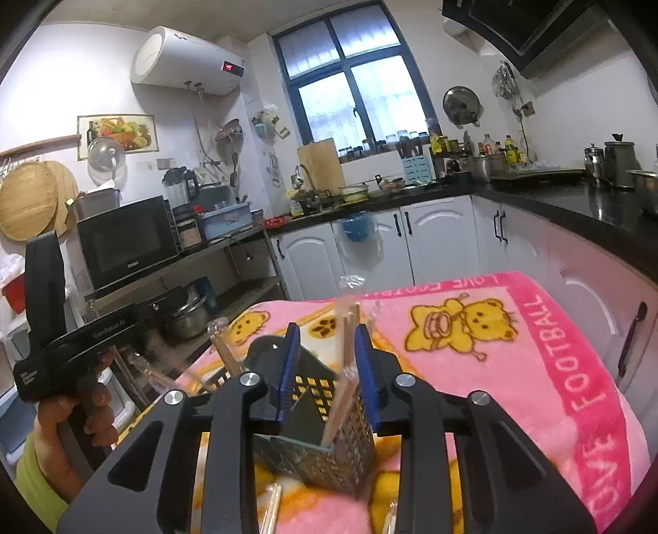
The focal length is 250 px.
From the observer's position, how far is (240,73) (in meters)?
1.407

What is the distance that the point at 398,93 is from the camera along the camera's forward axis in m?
1.625

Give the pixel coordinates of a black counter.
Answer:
(576, 206)

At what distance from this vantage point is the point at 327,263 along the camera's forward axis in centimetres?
156.2

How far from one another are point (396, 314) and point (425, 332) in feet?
0.330

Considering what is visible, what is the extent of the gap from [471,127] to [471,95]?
10.08 inches

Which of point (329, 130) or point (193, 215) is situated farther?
point (329, 130)

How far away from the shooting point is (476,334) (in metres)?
0.367

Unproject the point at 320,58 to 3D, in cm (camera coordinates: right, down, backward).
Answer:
(-5.3, -192.2, -169.4)

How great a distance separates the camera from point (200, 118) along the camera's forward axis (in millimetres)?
1498

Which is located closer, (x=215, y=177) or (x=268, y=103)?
(x=215, y=177)

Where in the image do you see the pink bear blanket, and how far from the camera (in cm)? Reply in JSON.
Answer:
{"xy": [535, 349], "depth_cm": 27.2}

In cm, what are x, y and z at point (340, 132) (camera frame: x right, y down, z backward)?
(11.3, -115.2, -190.0)

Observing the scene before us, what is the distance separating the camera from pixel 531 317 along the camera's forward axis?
34.1 cm

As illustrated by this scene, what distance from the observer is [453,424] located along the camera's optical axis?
0.207ft

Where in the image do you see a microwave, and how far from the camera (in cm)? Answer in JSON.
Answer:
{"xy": [123, 242], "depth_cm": 69.6}

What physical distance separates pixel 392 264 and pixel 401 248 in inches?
4.36

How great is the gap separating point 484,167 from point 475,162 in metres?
0.069

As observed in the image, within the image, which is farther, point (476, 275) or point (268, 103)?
point (268, 103)

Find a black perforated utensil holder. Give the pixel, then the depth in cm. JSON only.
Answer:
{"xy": [329, 452], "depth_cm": 15.0}

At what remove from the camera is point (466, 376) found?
0.956ft
